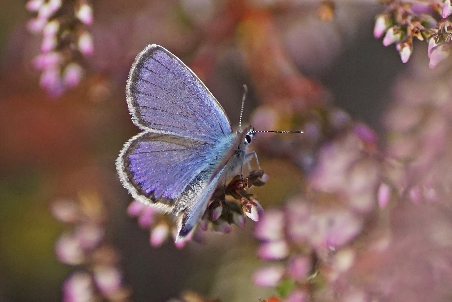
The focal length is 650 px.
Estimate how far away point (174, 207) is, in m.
0.069
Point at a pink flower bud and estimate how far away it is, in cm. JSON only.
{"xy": [268, 276], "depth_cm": 7.5}
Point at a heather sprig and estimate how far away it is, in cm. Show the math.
Location: (214, 215)
Edge pixels: (142, 227), (267, 179)
Span in the image = √((267 − 142)² + (227 − 179)²) = 134 px
Physical span ≈ 1.5 cm
Distance from the camera = focal length × physical span / span in the image = 650 × 1.5 / 134 = 7.3 cm
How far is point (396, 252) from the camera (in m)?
0.068
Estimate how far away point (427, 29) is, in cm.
7.0
